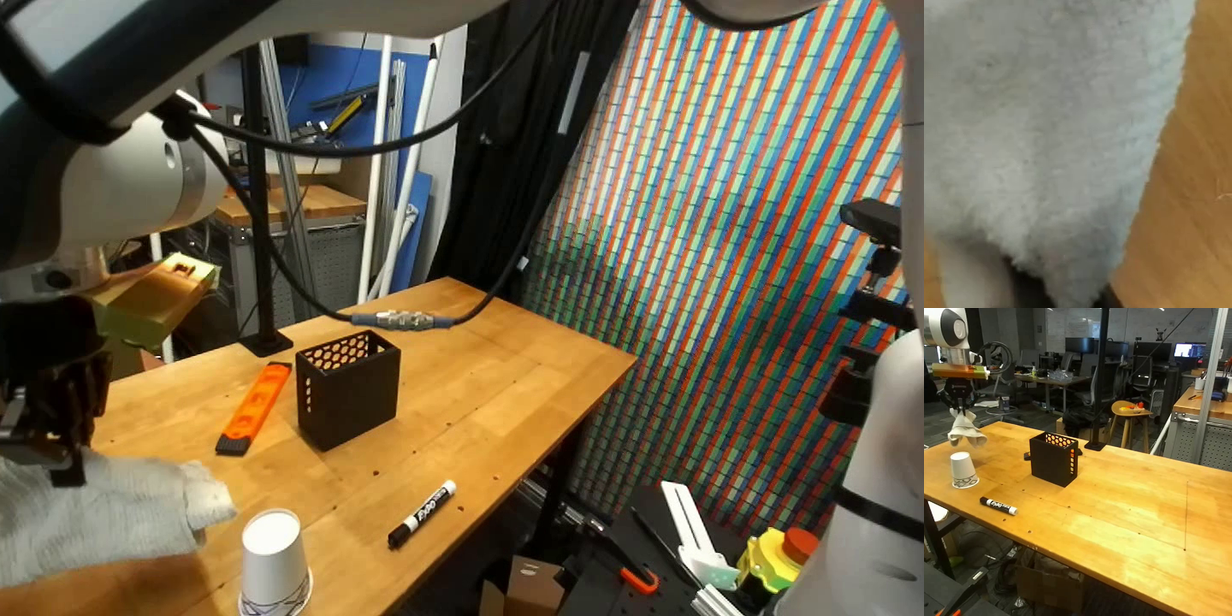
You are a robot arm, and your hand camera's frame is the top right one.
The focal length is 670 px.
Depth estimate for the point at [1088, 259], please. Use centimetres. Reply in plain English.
The point at [1088, 259] sits 13.8 cm from the camera.

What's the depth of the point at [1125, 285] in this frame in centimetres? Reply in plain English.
Judging by eye, the point at [1125, 285] is 36.8 cm from the camera.

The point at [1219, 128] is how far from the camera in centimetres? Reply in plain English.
The depth at the point at [1219, 128] is 35.4 cm.

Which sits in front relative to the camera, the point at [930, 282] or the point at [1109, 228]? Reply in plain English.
Between the point at [930, 282] and the point at [1109, 228], the one that comes first in depth is the point at [1109, 228].

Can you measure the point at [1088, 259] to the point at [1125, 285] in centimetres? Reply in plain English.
The point at [1088, 259] and the point at [1125, 285] are 23.5 cm apart.

